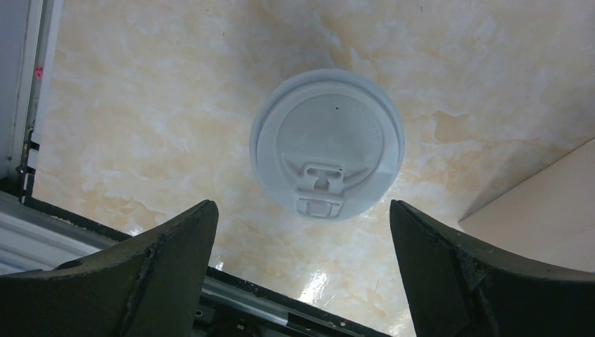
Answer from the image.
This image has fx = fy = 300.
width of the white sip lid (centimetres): 8.3
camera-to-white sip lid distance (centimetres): 16.4
